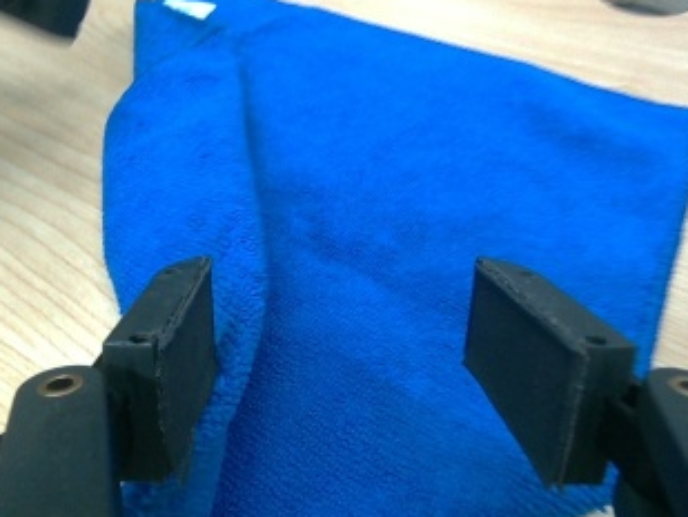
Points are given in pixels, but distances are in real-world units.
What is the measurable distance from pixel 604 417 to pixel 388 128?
168mm

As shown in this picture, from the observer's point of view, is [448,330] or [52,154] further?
[52,154]

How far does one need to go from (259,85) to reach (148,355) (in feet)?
0.664

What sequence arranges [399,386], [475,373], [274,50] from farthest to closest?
[274,50]
[399,386]
[475,373]

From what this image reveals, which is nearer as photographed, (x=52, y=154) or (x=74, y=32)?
(x=74, y=32)

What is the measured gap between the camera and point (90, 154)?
215 mm

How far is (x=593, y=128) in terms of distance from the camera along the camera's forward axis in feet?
0.707

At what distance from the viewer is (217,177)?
177 mm

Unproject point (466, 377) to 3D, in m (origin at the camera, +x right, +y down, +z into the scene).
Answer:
(0.036, 0.036, 0.149)

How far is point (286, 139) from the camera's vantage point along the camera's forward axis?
0.216m

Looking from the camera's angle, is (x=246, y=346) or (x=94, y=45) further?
(x=94, y=45)

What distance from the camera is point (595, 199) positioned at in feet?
0.633

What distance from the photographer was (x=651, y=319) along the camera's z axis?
162mm

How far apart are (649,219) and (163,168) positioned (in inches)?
7.20

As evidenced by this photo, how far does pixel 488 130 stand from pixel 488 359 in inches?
5.80

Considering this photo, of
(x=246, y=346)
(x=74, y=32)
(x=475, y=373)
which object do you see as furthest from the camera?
(x=74, y=32)

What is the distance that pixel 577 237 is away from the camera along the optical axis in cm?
18.2

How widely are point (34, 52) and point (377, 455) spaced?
0.970ft

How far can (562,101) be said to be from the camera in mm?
227

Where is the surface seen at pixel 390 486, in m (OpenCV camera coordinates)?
(0.012, 0.061, 0.131)

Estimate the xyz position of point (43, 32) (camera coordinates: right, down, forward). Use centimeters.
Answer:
(-11.1, -8.4, 16.8)

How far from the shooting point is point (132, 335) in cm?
6.7

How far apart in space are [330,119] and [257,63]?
6.3 cm
